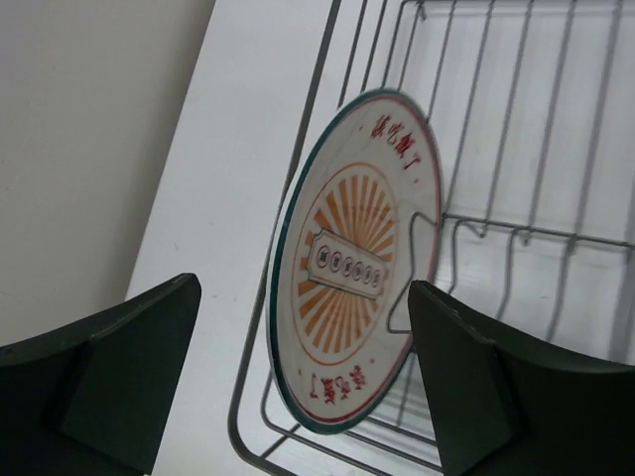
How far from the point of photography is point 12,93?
0.309 metres

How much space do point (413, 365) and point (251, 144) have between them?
26.6cm

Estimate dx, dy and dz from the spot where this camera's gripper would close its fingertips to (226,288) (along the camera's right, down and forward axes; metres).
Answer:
(-0.085, 0.030, 0.241)

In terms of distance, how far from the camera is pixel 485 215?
1.050 ft

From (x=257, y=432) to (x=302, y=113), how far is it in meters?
0.310

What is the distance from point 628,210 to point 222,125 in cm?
37.6

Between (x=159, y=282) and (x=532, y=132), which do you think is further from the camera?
(x=159, y=282)

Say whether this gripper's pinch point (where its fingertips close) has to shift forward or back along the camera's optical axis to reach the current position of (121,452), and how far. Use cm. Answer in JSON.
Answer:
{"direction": "back", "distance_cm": 5.6}

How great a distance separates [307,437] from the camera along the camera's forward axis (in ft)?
1.118

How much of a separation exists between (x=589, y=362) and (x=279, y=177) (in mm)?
343

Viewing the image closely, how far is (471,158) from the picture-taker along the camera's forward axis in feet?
1.087

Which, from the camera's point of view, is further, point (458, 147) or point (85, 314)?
point (85, 314)

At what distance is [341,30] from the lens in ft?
1.289

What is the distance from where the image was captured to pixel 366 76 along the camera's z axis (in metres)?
0.376

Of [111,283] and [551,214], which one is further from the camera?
[111,283]

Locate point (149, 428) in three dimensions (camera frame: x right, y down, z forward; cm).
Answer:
(-4.7, 5.3, 10.9)

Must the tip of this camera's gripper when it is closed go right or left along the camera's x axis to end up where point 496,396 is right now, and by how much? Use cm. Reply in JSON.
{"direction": "right", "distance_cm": 4.1}

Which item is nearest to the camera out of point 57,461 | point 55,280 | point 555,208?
point 57,461

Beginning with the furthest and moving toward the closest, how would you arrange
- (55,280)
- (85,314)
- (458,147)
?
1. (85,314)
2. (55,280)
3. (458,147)

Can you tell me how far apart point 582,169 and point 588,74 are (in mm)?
80

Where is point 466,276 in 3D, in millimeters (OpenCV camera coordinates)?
(122, 28, 318)

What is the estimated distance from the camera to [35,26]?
0.314m

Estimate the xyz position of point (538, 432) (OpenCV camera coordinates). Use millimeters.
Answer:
(36, 31, 63)

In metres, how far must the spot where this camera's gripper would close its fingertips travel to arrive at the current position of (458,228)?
0.218

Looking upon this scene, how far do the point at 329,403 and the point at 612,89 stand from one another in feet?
1.058

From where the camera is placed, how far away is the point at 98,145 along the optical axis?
387mm

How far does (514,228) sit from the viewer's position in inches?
12.26
